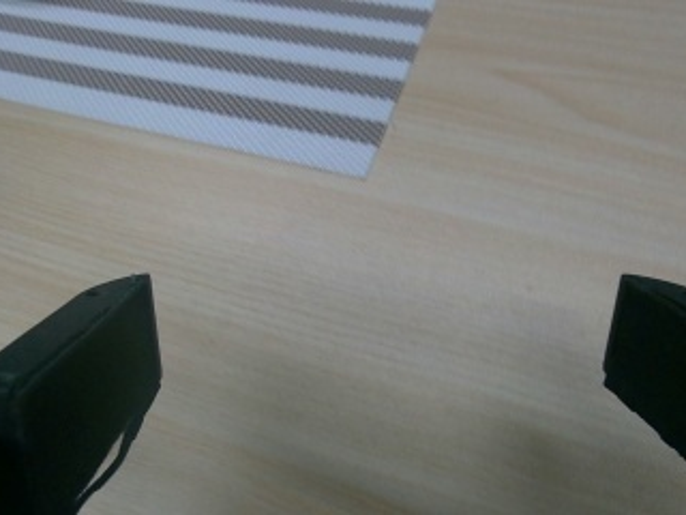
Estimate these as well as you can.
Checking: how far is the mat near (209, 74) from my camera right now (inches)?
That's 7.2 in.
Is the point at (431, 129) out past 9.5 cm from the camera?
yes
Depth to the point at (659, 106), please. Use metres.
The camera is 0.162 m from the point at (659, 106).
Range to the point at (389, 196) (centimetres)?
The point at (389, 196) sits about 14.9 cm away.
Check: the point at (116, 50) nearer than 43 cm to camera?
yes
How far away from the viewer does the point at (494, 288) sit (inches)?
Roughly 5.2 in from the viewpoint.
